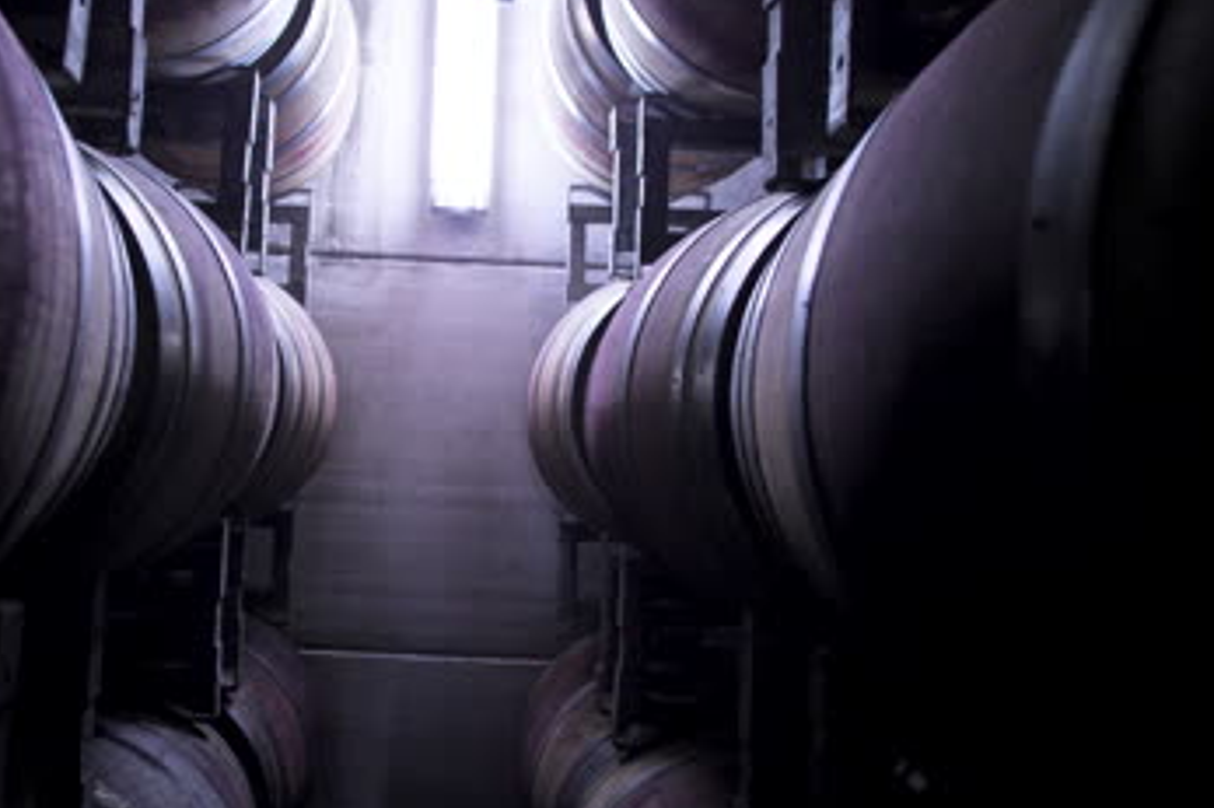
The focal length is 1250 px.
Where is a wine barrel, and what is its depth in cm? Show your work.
Location: (183, 369)
Endpoints: (169, 180), (183, 540)
Span in pixels = √((183 - 169)² + (540 - 180)²) = 360 px
Actual span ≈ 66.0 cm
Distance from the camera = focal length × actual span / span in pixels = 1250 × 66.0 / 360 = 229.2 cm
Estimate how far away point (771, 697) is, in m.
2.488
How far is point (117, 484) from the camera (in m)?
2.167
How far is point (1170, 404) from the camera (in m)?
1.198
